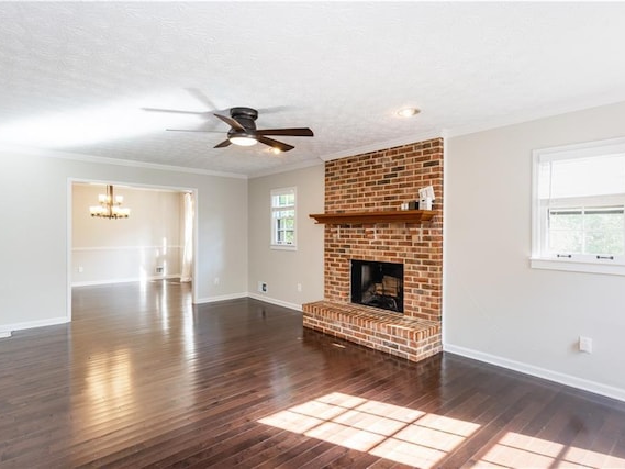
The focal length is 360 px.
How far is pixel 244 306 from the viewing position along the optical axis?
21.0 ft

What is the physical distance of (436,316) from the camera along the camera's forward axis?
4.21 metres

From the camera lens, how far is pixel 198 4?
1748 mm

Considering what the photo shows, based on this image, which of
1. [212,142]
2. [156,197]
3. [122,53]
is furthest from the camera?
[156,197]

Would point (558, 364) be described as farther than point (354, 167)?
No

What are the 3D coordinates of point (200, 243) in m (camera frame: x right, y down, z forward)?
(-2.12, 0.17, 6.64)

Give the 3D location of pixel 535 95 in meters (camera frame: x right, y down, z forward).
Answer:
(1.87, -1.17, 3.03)

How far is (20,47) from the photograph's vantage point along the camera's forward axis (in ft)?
6.99

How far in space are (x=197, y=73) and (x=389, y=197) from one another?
2.93 m

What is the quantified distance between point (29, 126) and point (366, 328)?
4.42 m

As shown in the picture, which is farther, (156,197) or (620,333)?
(156,197)

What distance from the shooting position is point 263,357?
12.8 feet

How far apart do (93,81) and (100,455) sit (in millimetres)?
2573

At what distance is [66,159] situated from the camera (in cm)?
513

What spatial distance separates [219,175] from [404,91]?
185 inches

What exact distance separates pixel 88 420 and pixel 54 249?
346 cm

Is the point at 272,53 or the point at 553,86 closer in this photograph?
the point at 272,53

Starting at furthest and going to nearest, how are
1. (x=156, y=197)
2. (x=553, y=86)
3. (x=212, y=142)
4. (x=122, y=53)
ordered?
(x=156, y=197), (x=212, y=142), (x=553, y=86), (x=122, y=53)

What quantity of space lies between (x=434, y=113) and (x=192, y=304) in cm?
515

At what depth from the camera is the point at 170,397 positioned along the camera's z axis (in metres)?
2.93

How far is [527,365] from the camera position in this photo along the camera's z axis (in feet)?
11.6

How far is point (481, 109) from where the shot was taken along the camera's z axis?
11.1ft

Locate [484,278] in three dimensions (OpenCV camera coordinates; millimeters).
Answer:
(1848, 472, 3868)
